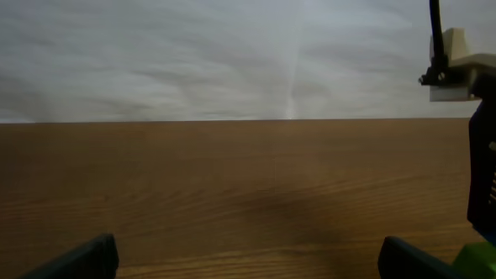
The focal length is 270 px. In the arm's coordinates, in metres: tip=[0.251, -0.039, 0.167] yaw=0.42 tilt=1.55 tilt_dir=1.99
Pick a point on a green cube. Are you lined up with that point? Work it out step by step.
Green cube: pixel (481, 263)
Spot straight below the gripper: below the image
Error right in the image ~ 0.186 m
Error up in the image ~ 0.087 m
Image right, in the arm's axes = (cos(yaw), sin(yaw)) = (cos(0.42), sin(0.42)) = (0.913, 0.408)
Image up, in the arm's axes = (-sin(yaw), cos(yaw)) = (-0.408, 0.913)
Move = error right * image right + error up * image up = 0.186 * (0.913, 0.408) + 0.087 * (-0.408, 0.913) = (0.134, 0.155) m
New position = tip + move = (0.251, -0.039) + (0.134, 0.155) = (0.385, 0.116) m
Distance to move = sqrt(0.134**2 + 0.155**2) = 0.205 m
Lined up (within 0.02 m)? 0.205 >= 0.02, so no
